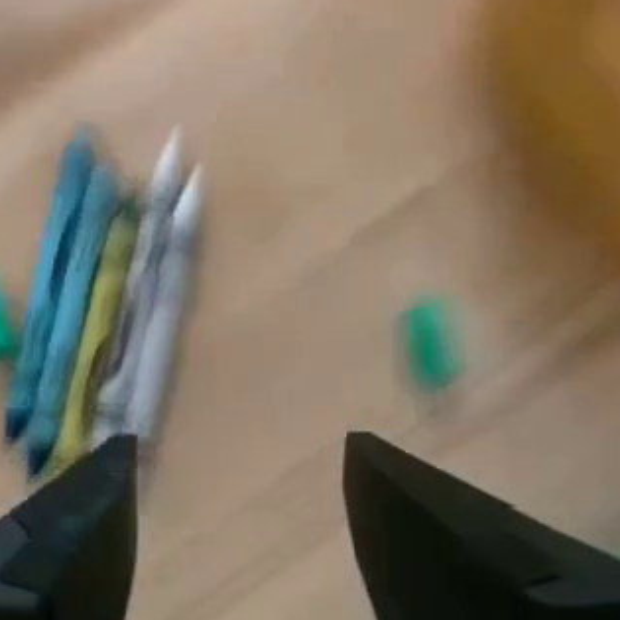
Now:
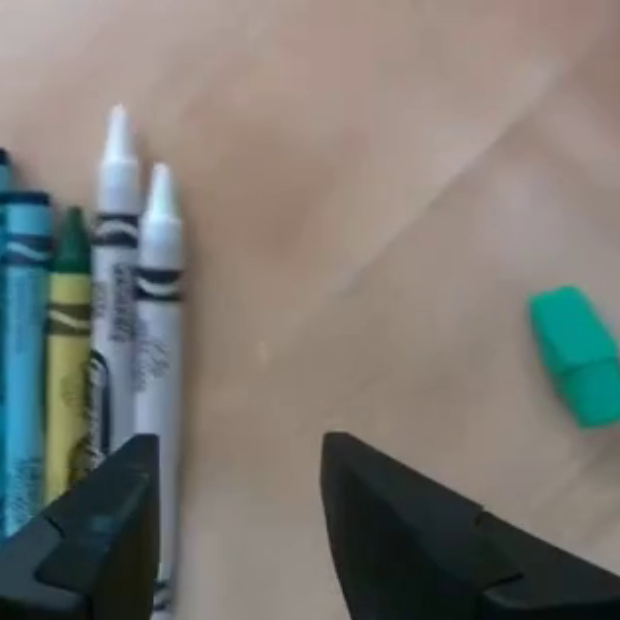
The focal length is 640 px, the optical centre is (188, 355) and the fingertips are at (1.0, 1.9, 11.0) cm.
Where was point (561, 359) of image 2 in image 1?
[425, 347]
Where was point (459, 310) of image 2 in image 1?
[367, 303]
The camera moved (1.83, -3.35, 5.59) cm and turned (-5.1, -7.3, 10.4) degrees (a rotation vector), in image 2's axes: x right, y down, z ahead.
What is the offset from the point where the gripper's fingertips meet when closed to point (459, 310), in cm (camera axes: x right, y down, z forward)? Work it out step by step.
In image 1: (367, 303)
Lens distortion: small
With the camera's turn undone = (367, 303) rotated by (5.1, 7.3, -10.4) degrees = (443, 200)
Parallax in y = 200 - 310 = -110 px
Pixels from centre = 200 - 355 = -155 px
Depth = (focal length * move down - pixels from centre * move ahead) / parallax = (640 * (-3.35) - (-155) * 5.59) / (-110) = (-2144 - (-866.45)) / (-110) = -1277.55 / (-110) = 11.6 cm
Right of the camera = (x - centre x) * depth / focal length = (459 - 188) * 11.6 / 640 = 4.9 cm
Down from the camera = (y - centre y) * depth / focal length = (310 - 355) * 11.6 / 640 = -0.8 cm
Offset = (right, down, depth) - fingertips = (4.9, -0.8, 11.6) - (1.0, 1.9, 11.0) = (3.9, -2.7, 0.6) cm
Between the fingers? no
